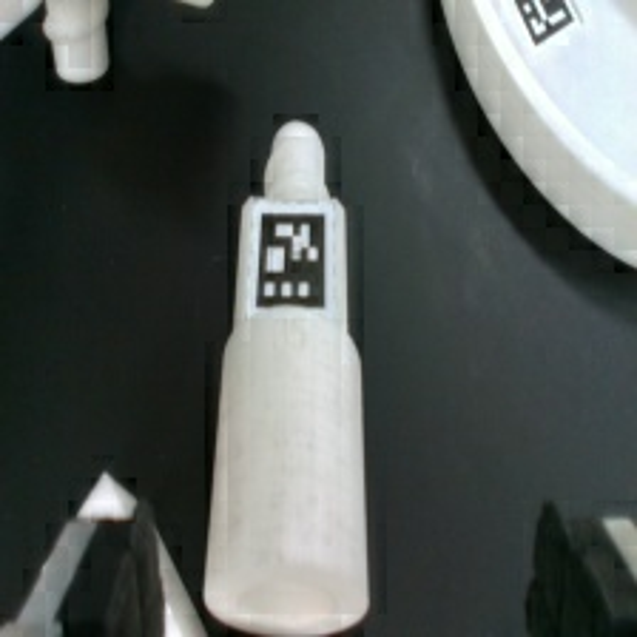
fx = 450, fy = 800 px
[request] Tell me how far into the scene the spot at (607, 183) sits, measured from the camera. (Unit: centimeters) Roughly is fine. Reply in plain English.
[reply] From the viewpoint of this photo, the spot at (607, 183) is 16 cm away.
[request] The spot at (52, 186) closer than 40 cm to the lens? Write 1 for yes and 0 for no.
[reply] 1
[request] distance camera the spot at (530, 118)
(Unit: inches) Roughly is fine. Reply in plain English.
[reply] The camera is separated from the spot at (530, 118) by 6 in.
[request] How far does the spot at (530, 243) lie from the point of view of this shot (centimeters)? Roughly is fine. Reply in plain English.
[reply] The range from the camera to the spot at (530, 243) is 17 cm.
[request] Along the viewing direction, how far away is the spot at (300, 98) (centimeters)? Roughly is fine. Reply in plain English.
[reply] Along the camera's viewing axis, the spot at (300, 98) is 19 cm out.
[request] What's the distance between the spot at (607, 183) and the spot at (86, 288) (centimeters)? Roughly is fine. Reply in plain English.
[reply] Going straight from the spot at (607, 183) to the spot at (86, 288) covers 19 cm.
